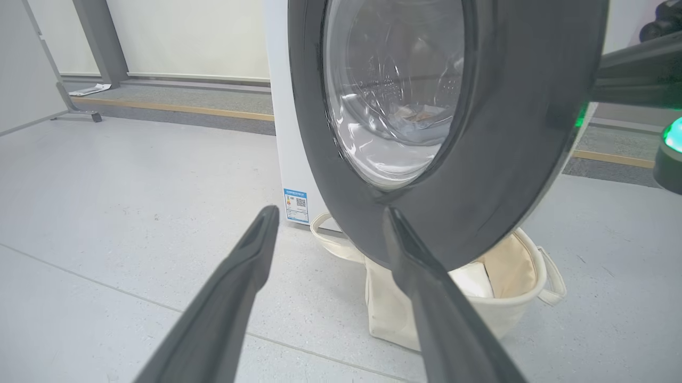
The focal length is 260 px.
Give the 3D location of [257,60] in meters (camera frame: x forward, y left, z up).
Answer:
(1.505, 0.478, 0.721)

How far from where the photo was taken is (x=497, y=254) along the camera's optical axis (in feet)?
1.735

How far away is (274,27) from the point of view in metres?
0.483

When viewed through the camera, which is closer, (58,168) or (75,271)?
(75,271)

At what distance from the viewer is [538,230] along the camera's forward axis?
79.4 centimetres

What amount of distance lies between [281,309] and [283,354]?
0.318 ft

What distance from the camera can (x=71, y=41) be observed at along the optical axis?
1.633 metres

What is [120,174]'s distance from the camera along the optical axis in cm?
107.3

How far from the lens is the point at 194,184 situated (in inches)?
39.99

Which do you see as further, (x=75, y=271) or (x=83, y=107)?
(x=83, y=107)

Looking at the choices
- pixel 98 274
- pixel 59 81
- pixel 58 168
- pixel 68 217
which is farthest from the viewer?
pixel 59 81

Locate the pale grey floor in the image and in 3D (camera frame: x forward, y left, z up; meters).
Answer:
(106, 175), at (1.065, 0.977, 0.036)

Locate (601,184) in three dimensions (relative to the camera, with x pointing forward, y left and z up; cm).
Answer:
(99.3, -103.8, -0.2)

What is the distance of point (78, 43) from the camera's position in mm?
1633

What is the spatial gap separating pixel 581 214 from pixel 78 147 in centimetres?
223.9

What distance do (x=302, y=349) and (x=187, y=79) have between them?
180.9 centimetres

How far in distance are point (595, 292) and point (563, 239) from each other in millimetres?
186

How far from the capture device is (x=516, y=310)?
1.228 feet
